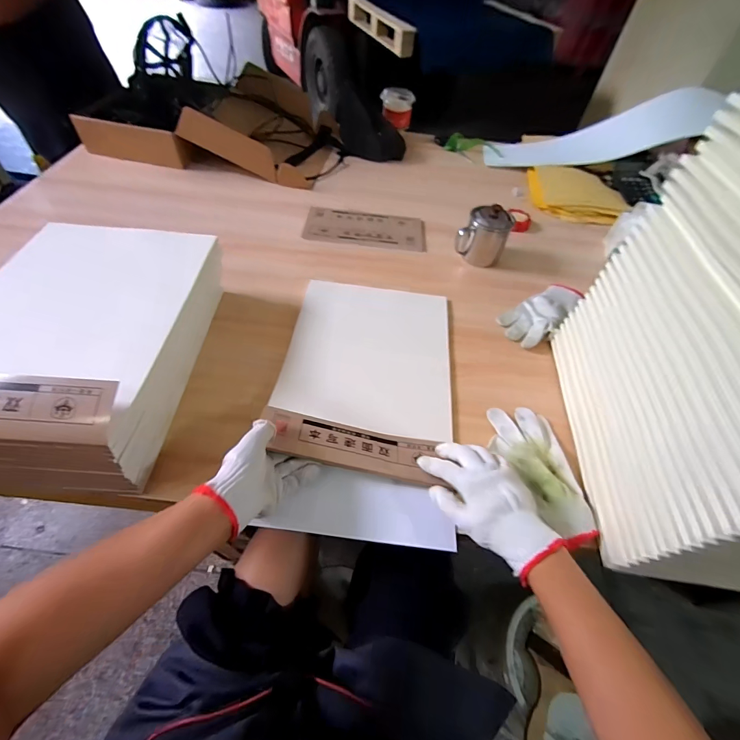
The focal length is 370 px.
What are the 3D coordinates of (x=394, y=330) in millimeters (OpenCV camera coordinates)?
(44, -69, 648)

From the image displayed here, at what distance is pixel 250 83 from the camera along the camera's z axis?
108.1 centimetres

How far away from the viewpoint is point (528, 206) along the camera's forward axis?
93.3 centimetres

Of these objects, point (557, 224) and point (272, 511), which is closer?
point (272, 511)

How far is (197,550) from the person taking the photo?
345 millimetres

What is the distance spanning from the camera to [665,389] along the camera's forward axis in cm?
40.2

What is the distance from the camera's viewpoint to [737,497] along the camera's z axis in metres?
0.302

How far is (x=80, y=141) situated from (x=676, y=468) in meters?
1.364

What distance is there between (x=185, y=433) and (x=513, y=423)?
0.466m

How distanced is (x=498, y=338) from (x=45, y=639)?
26.25 inches

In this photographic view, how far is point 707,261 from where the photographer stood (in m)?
0.376

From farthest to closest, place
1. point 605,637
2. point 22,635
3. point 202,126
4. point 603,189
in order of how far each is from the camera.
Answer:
point 603,189
point 202,126
point 605,637
point 22,635

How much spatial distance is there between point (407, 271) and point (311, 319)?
0.250m

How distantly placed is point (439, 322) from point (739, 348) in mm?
397

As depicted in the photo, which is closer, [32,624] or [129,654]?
[32,624]

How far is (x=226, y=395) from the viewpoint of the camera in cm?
57.8

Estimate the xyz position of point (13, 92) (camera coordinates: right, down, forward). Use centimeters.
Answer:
(-86.6, -67.4, 89.3)

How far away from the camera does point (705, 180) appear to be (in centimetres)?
38.6

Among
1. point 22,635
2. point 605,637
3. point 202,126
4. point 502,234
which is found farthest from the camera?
point 202,126

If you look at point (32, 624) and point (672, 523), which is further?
point (672, 523)

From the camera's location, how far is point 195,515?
1.140 feet

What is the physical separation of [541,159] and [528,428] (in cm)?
90.5

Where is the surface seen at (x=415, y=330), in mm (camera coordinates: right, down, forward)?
(80, -71, 651)
